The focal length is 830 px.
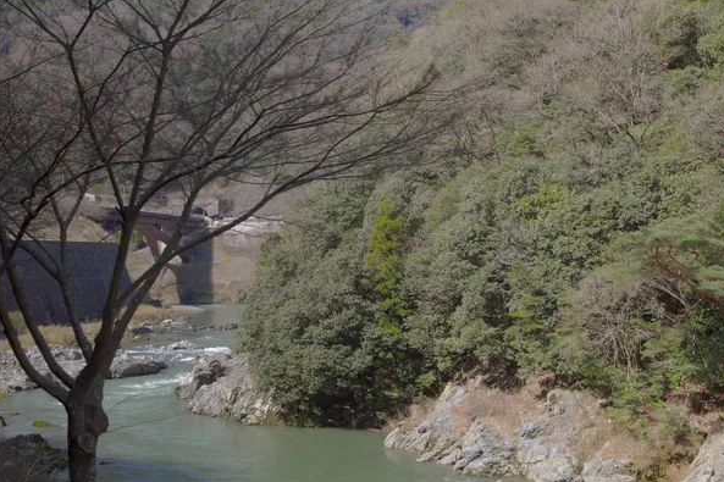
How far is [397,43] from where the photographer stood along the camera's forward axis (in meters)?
7.39

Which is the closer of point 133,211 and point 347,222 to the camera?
point 133,211

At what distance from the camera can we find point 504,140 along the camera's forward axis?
22.2 m

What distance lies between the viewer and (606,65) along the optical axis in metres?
21.1

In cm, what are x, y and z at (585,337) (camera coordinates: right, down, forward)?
(375, 162, 1402)

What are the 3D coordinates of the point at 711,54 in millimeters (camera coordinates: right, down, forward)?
(8563, -4581, 20459)

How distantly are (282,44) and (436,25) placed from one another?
29.2 meters

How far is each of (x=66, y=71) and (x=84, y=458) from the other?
305 cm

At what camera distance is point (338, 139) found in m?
6.41

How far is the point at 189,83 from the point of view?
635 cm

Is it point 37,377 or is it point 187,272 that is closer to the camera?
point 37,377

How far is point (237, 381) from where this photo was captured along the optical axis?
19942 millimetres

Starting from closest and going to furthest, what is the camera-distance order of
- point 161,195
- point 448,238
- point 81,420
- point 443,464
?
point 81,420
point 161,195
point 443,464
point 448,238

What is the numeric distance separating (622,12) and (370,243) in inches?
420

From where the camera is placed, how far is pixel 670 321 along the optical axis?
13974mm

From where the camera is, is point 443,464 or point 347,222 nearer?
point 443,464

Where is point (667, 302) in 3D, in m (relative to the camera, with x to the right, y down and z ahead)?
(5.27, 1.05, 14.41)

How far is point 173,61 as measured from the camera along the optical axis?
20.7 feet

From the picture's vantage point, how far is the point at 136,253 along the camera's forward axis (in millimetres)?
43165

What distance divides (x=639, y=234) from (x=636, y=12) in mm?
12670

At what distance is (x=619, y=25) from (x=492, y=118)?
13.6ft

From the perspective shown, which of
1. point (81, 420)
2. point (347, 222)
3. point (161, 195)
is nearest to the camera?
point (81, 420)

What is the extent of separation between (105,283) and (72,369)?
1465cm
